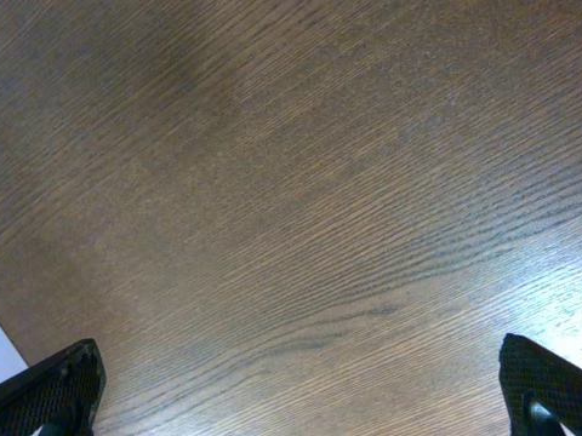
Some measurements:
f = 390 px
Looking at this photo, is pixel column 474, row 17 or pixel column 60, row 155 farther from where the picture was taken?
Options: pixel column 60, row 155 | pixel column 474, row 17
pixel column 60, row 155
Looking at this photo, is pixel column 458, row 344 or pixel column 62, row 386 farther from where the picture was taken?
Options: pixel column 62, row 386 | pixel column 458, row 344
pixel column 458, row 344
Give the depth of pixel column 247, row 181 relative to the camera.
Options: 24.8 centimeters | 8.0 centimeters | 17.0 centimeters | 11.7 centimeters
24.8 centimeters
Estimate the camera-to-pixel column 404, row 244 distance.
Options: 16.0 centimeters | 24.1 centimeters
24.1 centimeters
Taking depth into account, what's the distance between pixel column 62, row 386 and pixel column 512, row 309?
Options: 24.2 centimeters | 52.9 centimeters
24.2 centimeters
